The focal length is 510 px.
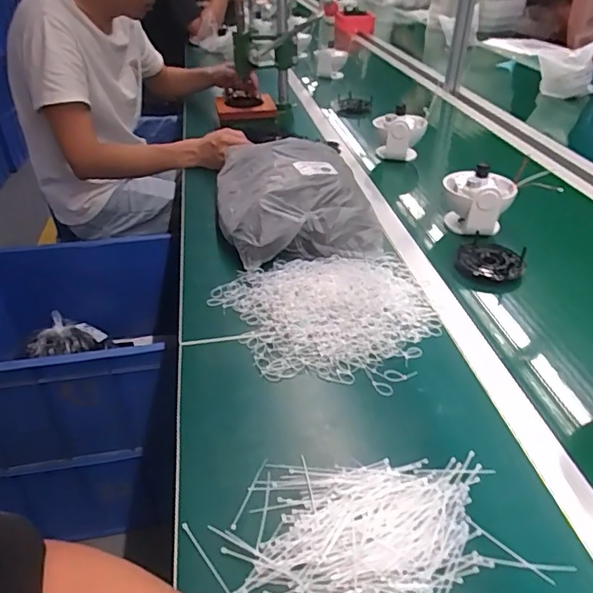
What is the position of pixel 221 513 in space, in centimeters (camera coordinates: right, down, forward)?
(-6.8, 19.6, 45.7)

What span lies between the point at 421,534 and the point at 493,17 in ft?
8.264

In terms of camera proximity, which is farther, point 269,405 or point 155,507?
point 155,507

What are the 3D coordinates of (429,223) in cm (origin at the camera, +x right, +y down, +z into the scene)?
(48.9, -26.6, 184.9)

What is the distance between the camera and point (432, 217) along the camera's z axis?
182.4 centimetres

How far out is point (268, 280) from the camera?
0.755 metres

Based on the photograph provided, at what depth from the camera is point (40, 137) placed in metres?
1.198

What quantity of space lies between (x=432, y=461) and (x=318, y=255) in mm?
403

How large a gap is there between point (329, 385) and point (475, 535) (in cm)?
21.8

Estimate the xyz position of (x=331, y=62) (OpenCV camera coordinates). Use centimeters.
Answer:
(12.6, -84.8, 182.8)

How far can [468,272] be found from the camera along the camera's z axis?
788 millimetres

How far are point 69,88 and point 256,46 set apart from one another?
533 mm

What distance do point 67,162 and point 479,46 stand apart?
1.980 m

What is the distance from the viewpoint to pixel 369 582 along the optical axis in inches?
16.06

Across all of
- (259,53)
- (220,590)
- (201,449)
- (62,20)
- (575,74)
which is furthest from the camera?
(575,74)

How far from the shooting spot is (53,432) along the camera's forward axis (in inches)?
39.53

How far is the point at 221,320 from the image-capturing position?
0.701m

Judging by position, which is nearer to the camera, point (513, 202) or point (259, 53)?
point (513, 202)

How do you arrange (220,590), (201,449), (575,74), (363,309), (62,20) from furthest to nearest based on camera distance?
1. (575,74)
2. (62,20)
3. (363,309)
4. (201,449)
5. (220,590)

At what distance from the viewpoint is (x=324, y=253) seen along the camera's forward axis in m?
0.809

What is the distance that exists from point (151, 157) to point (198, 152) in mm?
106

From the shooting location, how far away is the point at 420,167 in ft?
5.954

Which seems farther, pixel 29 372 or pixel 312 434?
pixel 29 372
